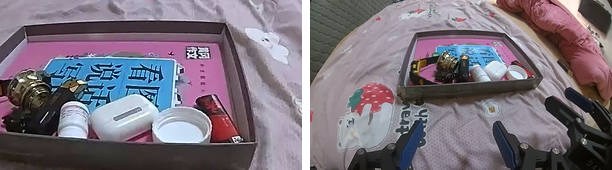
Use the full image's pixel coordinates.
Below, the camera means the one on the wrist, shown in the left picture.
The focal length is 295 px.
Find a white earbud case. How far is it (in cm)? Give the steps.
Position in the image: (122, 120)
Opposite edges: (94, 131), (155, 106)
Span in the image = sqrt((155 - 94)**2 + (131 - 106)**2) = 66 px
Physical span ~ 5.8 cm
Depth = focal length * physical span / span in the image = 295 * 5.8 / 66 = 25.9 cm
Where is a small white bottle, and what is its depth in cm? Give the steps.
Position in the image: (74, 120)
Opposite edges: (59, 119), (89, 120)
Span in the image = sqrt((89 - 59)**2 + (120 - 119)**2) = 30 px
Physical span ~ 2.6 cm
Depth = focal length * physical span / span in the image = 295 * 2.6 / 30 = 25.6 cm
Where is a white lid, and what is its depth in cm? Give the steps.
Position in the image: (182, 128)
Opposite edges: (152, 125), (210, 125)
Span in the image = 210 - 152 = 58 px
Physical span ~ 5.0 cm
Depth = focal length * physical span / span in the image = 295 * 5.0 / 58 = 25.4 cm
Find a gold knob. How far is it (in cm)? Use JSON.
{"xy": [29, 89], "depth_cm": 27.8}
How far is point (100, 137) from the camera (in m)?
0.251
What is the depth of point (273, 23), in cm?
45.6
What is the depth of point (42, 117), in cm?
26.3
